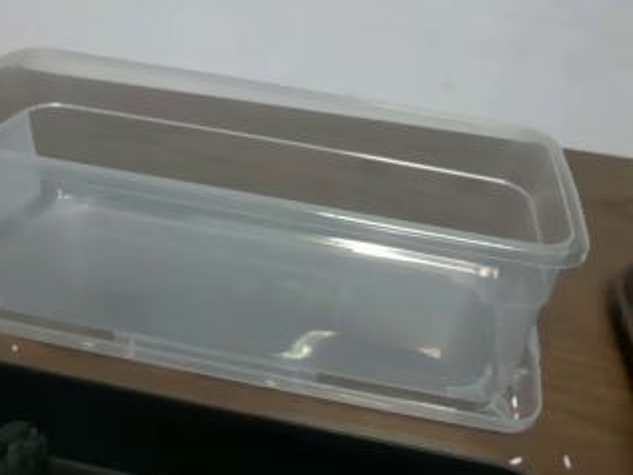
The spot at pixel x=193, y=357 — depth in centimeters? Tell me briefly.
Depth: 33.3 centimetres.
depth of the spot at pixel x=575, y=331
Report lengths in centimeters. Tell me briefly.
It's 37.8 centimetres away.
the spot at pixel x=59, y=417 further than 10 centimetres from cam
Yes
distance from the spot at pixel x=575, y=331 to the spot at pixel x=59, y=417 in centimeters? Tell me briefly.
Best guess: 28.0 centimetres.
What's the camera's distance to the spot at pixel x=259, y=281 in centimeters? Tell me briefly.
Roughly 30.6 centimetres.
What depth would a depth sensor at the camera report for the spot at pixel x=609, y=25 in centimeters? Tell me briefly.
I'd say 53.4 centimetres.
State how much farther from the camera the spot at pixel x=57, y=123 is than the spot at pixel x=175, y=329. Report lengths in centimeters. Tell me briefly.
The gap is 7.2 centimetres.
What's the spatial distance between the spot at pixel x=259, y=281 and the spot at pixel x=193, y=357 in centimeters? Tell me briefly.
The distance is about 6.0 centimetres.
